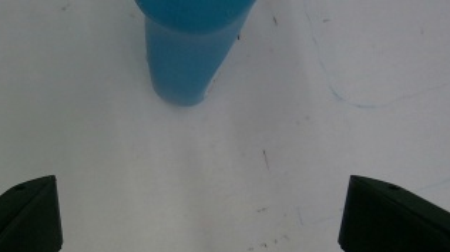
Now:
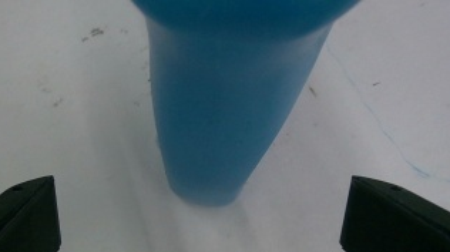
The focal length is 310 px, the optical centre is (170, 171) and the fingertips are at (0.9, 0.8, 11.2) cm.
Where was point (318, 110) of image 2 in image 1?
[276, 37]
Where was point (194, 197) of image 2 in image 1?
[171, 97]
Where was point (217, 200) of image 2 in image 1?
[187, 101]
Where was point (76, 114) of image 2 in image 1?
[80, 19]
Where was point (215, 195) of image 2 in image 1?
[187, 98]
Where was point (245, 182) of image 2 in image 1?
[206, 91]
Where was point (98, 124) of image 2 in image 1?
[99, 31]
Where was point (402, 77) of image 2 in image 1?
[347, 17]
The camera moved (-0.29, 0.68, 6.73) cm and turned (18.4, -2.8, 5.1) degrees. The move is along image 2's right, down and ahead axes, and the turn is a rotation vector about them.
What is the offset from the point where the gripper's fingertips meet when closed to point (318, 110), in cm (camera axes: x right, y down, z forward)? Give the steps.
Same point in image 1: (276, 37)
Lens distortion: small
Corrected for the turn = (276, 37) rotated by (-18.4, 2.8, -5.1) degrees = (276, 134)
Disparity in x = 276 - 318 = -42 px
Pixels from centre = 276 - 170 = 106 px
Depth = (focal length × move right - pixels from centre × move ahead) / disparity = (310 × (-0.29) - 106 × 6.73) / (-42) = (-89.9 - 713.38) / (-42) = -803.28 / (-42) = 19.1 cm
Right of the camera = (x - centre x) × depth / focal length = (318 - 170) × 19.1 / 310 = 9.1 cm
Down from the camera = (y - centre y) × depth / focal length = (110 - 171) × 19.1 / 310 = -3.8 cm
From the fingertips = (right, down, depth) - fingertips = (9.1, -3.8, 19.1) - (0.9, 0.8, 11.2) = (8.2, -4.6, 7.9) cm
Between the fingers? no
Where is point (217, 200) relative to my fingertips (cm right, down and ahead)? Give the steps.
Same point in image 1: (187, 101)
Lens distortion: small
Corrected for the turn = (187, 101) rotated by (-18.4, 2.8, -5.1) degrees = (200, 200)
Disparity in x = 200 - 217 = -17 px
Pixels from centre = 200 - 170 = 30 px
Depth = (focal length × move right - pixels from centre × move ahead) / disparity = (310 × (-0.29) - 30 × 6.73) / (-17) = (-89.9 - 201.9) / (-17) = -291.8 / (-17) = 17.2 cm
Right of the camera = (x - centre x) × depth / focal length = (217 - 170) × 17.2 / 310 = 2.6 cm
Down from the camera = (y - centre y) × depth / focal length = (200 - 171) × 17.2 / 310 = 1.6 cm
From the fingertips = (right, down, depth) - fingertips = (2.6, 1.6, 17.2) - (0.9, 0.8, 11.2) = (1.7, 0.8, 6.0) cm
Between the fingers? no
